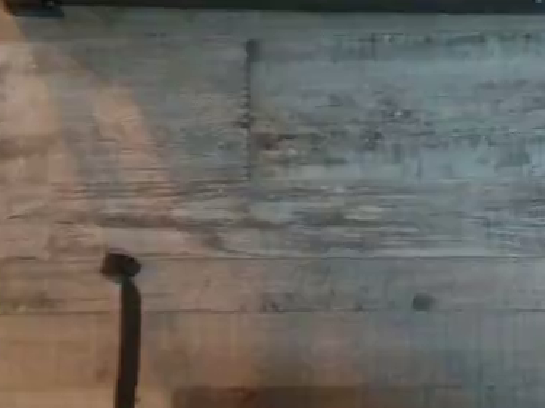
> Tell me the distance between the camera and the spot at (503, 246). Give it in mm.
774 mm from the camera.
> Tell me the distance between the camera and the spot at (358, 44). Give it in mm.
791 mm from the camera.
> Tell me the distance between the camera and the spot at (327, 199). Give it in mm.
785 mm from the camera.
